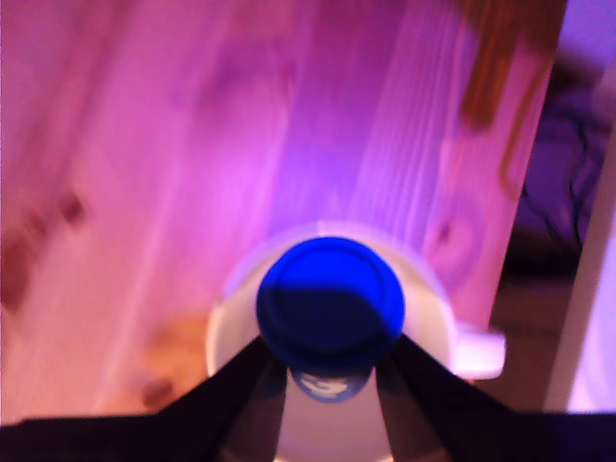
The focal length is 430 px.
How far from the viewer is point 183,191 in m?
0.232

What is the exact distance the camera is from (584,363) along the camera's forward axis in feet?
0.749

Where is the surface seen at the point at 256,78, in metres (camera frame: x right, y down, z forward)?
(-0.030, -0.087, 0.241)

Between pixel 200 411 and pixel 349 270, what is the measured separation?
38mm

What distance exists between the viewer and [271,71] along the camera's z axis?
9.52 inches

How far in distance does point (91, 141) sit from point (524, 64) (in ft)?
0.796

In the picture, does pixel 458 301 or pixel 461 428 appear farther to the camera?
pixel 458 301

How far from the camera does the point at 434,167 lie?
0.240 m

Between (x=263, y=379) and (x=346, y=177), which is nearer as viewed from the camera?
(x=263, y=379)

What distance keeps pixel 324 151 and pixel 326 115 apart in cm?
2.1

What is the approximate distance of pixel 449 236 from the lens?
0.236 meters

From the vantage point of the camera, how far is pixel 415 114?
0.796 ft

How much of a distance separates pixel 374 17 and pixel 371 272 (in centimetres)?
20.8

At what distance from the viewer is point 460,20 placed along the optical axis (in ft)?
0.816

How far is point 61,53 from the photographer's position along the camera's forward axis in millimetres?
237

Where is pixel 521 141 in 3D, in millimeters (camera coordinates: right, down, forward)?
(117, -52, 243)

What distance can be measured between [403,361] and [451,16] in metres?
0.223

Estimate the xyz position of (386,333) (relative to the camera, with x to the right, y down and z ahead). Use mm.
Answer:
(14, 19, 82)

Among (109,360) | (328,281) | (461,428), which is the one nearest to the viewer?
(461,428)

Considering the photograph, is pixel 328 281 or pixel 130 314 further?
pixel 130 314

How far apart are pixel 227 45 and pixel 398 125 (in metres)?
0.105

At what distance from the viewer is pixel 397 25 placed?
248 mm

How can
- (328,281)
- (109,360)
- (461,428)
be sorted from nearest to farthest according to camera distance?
1. (461,428)
2. (328,281)
3. (109,360)
